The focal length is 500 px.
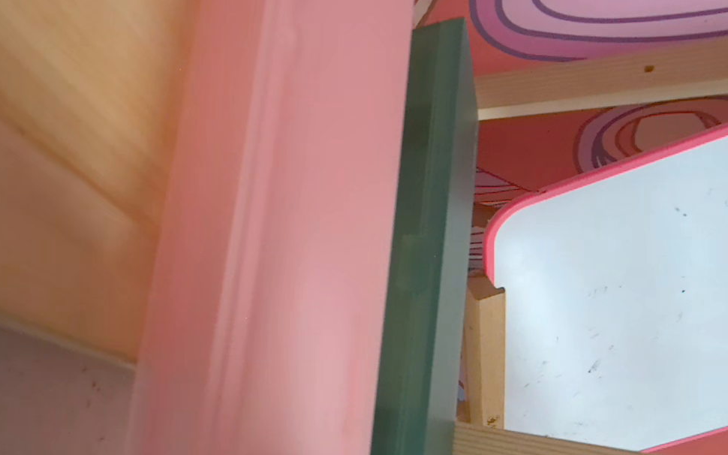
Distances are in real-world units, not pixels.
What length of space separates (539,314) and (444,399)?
9.69 inches

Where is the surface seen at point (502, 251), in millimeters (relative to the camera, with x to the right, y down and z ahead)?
(87, 18, 380)

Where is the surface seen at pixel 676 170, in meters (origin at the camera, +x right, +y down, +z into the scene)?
(0.183, -0.028, 0.382)

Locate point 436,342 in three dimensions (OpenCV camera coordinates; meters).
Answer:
(0.023, 0.038, 0.182)

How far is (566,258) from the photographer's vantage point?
15.70 inches

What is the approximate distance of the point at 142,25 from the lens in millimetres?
71

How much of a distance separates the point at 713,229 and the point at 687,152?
7.6cm

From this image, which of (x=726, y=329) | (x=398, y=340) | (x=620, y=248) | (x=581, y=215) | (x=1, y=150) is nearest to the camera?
(x=1, y=150)

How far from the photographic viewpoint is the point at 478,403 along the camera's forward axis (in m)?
0.44

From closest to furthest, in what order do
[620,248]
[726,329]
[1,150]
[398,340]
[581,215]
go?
[1,150] < [398,340] < [581,215] < [620,248] < [726,329]

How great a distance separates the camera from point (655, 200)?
392 mm

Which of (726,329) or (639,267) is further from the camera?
(726,329)

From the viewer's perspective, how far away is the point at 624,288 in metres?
0.43

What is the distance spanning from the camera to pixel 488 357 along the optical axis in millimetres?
406

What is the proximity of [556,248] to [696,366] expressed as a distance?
0.716ft

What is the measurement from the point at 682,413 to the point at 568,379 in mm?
152

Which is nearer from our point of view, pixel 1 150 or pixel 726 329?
pixel 1 150

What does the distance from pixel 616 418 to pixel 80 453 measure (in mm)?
547

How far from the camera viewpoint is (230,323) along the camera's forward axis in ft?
0.22

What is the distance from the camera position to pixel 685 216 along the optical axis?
1.340 ft

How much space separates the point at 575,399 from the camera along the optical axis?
50.1 centimetres

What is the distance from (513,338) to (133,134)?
403mm

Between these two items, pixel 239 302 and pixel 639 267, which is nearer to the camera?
pixel 239 302
